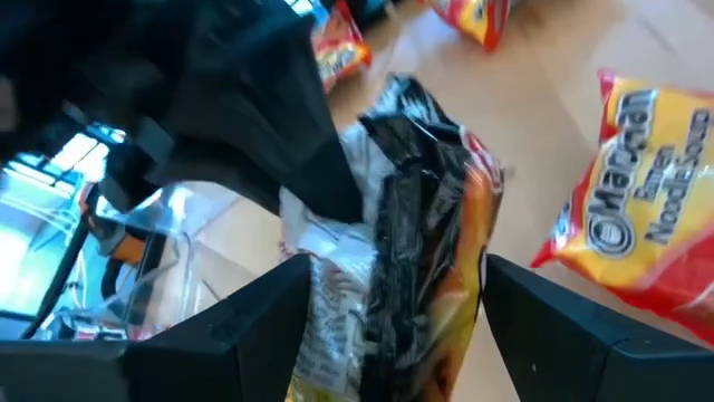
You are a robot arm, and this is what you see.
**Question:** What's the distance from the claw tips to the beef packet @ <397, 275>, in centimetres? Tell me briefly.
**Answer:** 2.2 centimeters.

